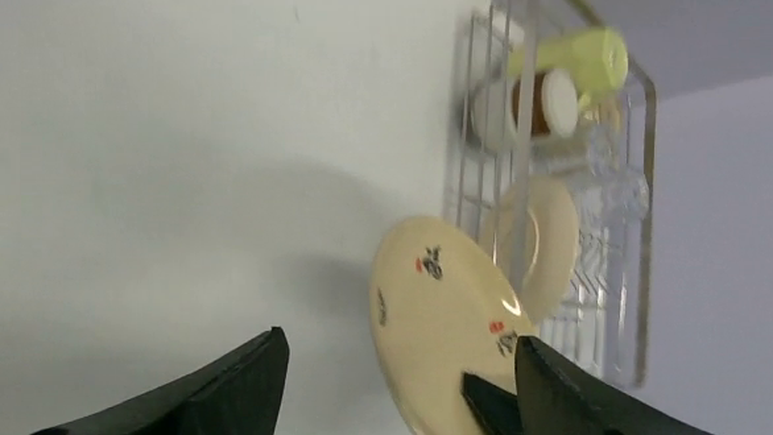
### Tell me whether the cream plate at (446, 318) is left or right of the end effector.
right

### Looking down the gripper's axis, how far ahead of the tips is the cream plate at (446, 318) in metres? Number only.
0.084

